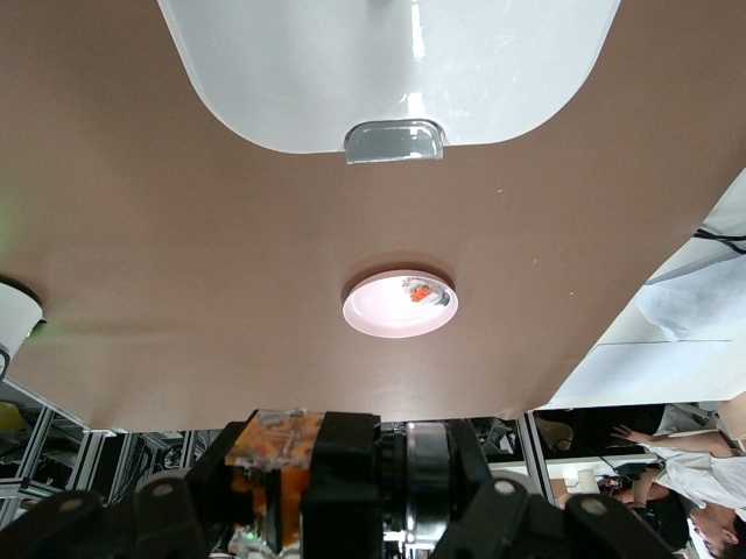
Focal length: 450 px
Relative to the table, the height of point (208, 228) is 0.0 centimetres.
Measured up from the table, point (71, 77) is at 0.0 centimetres.
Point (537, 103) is 15.2 centimetres above the table.
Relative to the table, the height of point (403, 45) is 15.3 centimetres.
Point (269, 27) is 15.5 centimetres above the table.
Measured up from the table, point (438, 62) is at 15.3 centimetres.
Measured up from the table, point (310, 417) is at 34.5 centimetres.
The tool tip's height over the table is 35.0 centimetres.
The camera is 39.2 centimetres above the table.
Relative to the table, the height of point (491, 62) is 15.2 centimetres.
